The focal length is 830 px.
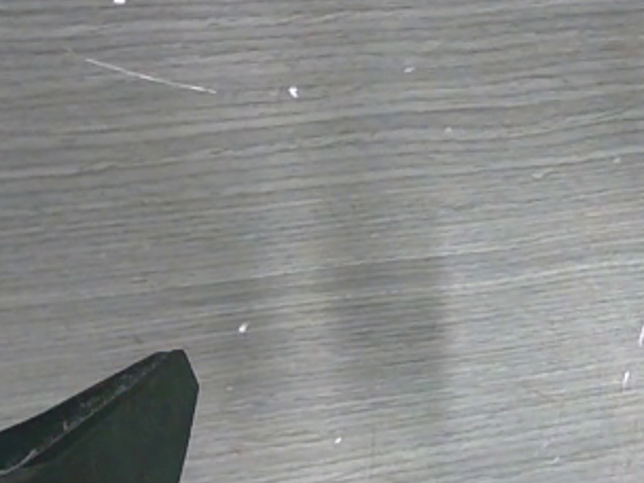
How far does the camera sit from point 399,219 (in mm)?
252

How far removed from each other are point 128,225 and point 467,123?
105mm

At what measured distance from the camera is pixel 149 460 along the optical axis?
13.1 centimetres

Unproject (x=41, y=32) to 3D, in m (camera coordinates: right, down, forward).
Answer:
(-0.077, -0.058, 0.246)

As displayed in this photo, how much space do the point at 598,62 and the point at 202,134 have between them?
12.5 cm

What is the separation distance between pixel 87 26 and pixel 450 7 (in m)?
0.105

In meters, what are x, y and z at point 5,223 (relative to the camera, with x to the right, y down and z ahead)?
(-0.087, -0.005, 0.244)

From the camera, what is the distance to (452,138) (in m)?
0.253

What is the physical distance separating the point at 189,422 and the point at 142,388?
27 mm

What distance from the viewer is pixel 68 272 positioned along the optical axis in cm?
24.5

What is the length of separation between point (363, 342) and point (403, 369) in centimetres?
1.5

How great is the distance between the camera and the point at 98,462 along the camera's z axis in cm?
11.1

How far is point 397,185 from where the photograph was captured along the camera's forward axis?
252mm

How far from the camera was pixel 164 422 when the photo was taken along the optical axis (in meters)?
0.138

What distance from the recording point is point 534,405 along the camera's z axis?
0.253m

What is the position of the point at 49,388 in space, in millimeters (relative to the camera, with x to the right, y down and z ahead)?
(-76, 42, 244)

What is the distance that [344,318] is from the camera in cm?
25.0

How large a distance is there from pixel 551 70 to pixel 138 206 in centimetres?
13.2
